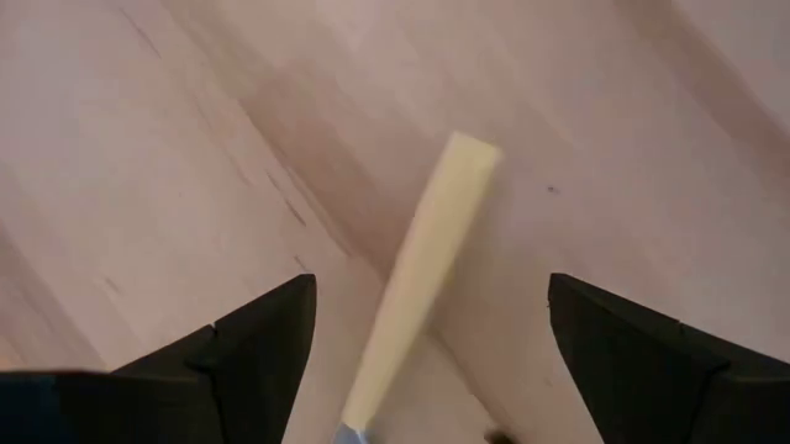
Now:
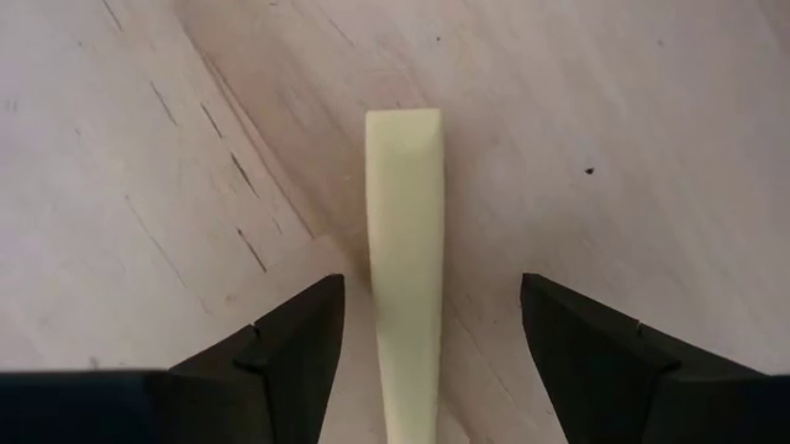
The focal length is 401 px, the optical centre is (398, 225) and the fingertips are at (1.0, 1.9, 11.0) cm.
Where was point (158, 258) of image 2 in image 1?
[239, 284]
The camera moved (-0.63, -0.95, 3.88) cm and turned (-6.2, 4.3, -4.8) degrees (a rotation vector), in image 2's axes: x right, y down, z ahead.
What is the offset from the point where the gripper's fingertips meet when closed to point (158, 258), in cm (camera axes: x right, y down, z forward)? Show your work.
Match in image 1: (239, 284)
Lens distortion: small
With the camera's turn undone = (239, 284) rotated by (6.2, -4.3, 4.8) degrees = (202, 226)
Disparity in x = 202 − 158 = 44 px
Pixels from centre = 202 − 398 = -196 px
Depth = (focal length × move right − pixels from centre × move ahead) / disparity = (401 × (-0.63) − (-196) × 3.88) / 44 = (-252.63 − (-760.48)) / 44 = 507.85 / 44 = 11.5 cm
Right of the camera = (x − centre x) × depth / focal length = (158 − 398) × 11.5 / 401 = -6.9 cm
Down from the camera = (y − centre y) × depth / focal length = (258 − 225) × 11.5 / 401 = 0.9 cm
From the fingertips = (right, down, depth) − fingertips = (-6.9, 0.9, 11.5) − (1.0, 1.9, 11.0) = (-7.9, -1.0, 0.5) cm
Is that point where the fingertips would close? no
